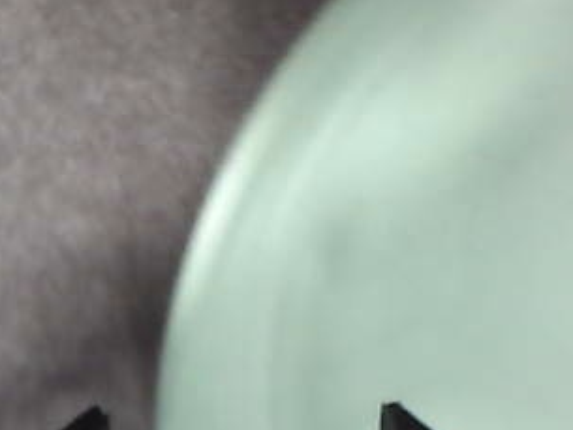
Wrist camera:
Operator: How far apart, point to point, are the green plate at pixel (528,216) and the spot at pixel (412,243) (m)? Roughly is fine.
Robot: about 0.02 metres
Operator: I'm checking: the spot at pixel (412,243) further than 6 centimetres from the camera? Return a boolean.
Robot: true
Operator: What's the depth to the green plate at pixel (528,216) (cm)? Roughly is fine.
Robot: about 15 centimetres
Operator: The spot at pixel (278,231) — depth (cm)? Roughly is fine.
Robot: about 14 centimetres
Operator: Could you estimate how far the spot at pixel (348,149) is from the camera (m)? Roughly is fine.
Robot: about 0.14 metres
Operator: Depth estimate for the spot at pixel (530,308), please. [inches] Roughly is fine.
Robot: about 6 inches
